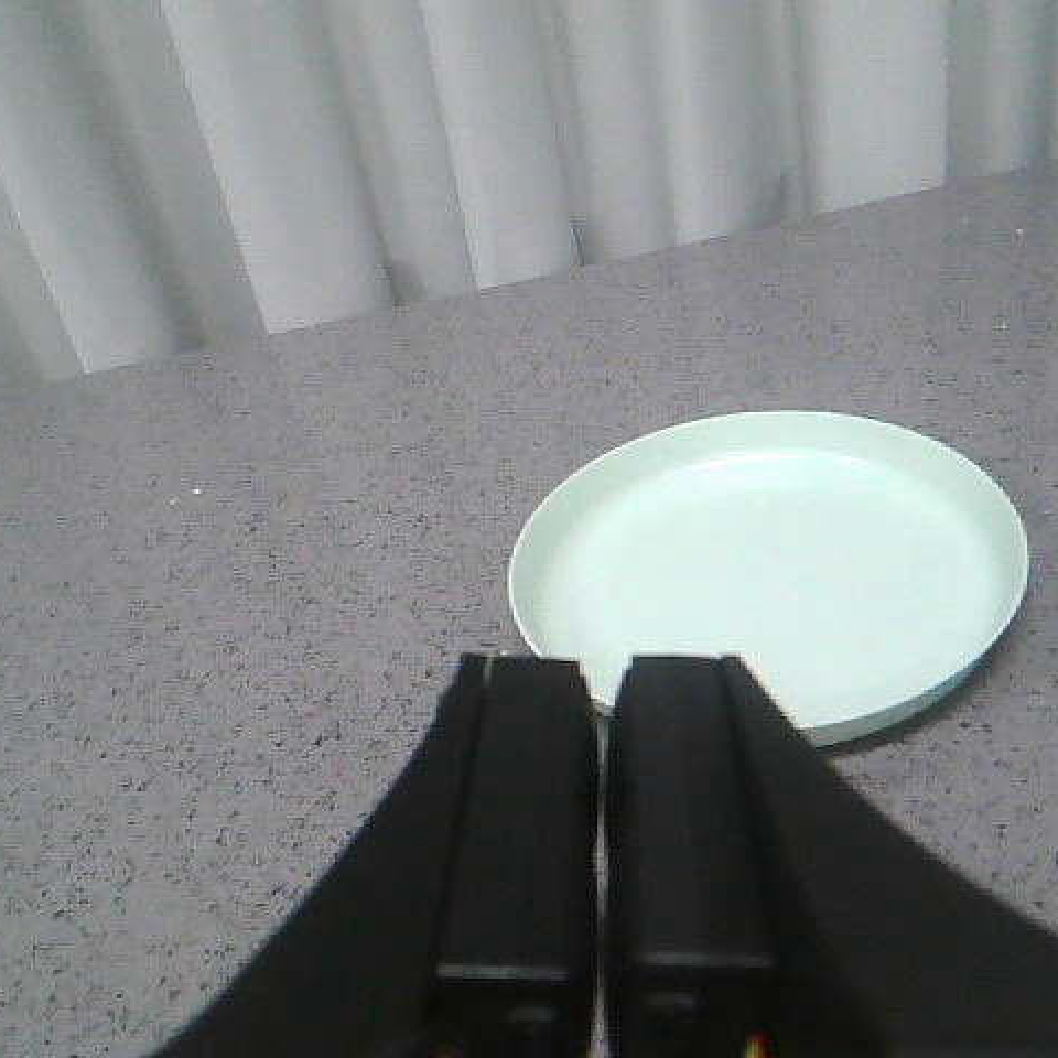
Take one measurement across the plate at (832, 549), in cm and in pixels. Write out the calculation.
Actual span ≈ 18.0 cm
Edges: (524, 532), (1016, 608)
Span in pixels = √((1016 − 524)² + (608 − 532)²) = 498 px
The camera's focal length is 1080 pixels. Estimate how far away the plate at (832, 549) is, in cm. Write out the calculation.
Depth = focal length × actual span ÷ span in pixels = 1080 × 18.0 ÷ 498 = 39.0 cm
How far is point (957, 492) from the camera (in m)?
0.41
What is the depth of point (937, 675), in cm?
34.3
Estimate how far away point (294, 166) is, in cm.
64.3
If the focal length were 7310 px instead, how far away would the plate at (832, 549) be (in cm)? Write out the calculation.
Depth = focal length × actual span ÷ span in pixels = 7310 × 18.0 ÷ 498 = 264.2 cm
